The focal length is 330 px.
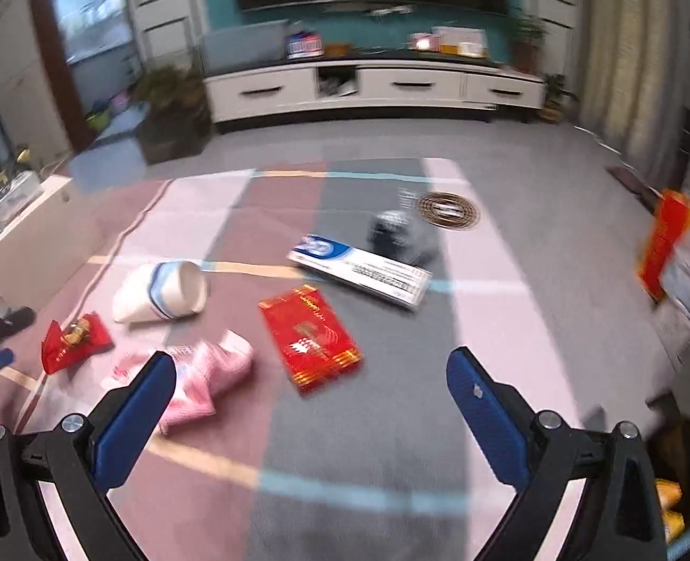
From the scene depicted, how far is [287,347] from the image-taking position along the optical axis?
0.841 ft

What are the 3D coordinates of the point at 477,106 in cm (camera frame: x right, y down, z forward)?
(81.4, -101.3, 164.3)

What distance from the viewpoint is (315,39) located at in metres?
1.41

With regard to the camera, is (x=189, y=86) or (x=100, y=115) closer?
(x=189, y=86)

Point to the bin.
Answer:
(681, 489)

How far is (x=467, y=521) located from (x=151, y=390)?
8.77 inches

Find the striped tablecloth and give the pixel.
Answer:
[361, 452]

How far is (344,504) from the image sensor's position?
19.1 centimetres

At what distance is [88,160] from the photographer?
178.5 cm

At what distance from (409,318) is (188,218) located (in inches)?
12.74

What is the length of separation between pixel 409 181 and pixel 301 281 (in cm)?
24.0

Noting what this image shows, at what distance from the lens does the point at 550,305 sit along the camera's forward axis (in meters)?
0.81

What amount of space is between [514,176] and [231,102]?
1512mm

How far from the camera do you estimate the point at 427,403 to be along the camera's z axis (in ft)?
0.80

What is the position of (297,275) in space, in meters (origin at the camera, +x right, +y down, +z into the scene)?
(-0.050, -0.005, 0.341)

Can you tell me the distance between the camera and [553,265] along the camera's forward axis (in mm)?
909

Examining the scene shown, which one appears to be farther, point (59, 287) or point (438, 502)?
point (59, 287)

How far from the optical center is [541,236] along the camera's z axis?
1.00 metres
